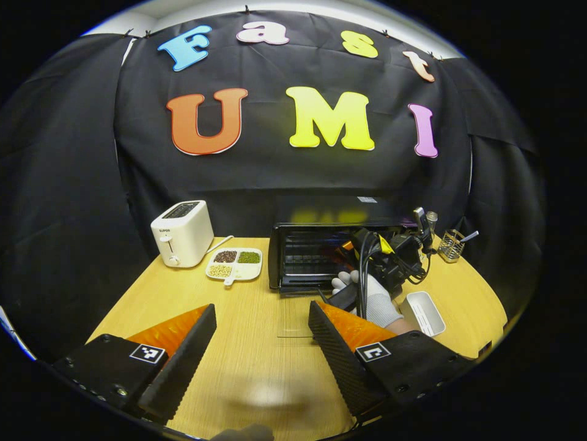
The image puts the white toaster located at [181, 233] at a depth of 45.2 centimeters.
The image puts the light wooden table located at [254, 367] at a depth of 24.6 centimeters.
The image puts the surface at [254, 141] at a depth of 65.7 centimeters.
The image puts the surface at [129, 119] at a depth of 46.5 centimeters.
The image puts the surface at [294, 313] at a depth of 38.5 centimeters.
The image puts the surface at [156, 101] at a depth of 48.5 centimeters.
